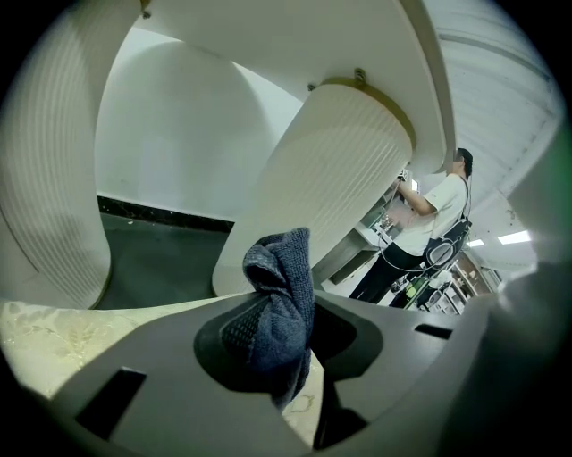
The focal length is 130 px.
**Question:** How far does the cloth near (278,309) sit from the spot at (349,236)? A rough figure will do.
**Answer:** 91 cm

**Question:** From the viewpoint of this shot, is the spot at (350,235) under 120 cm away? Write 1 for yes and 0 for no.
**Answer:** 1

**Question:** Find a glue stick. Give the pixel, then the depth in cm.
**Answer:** not found

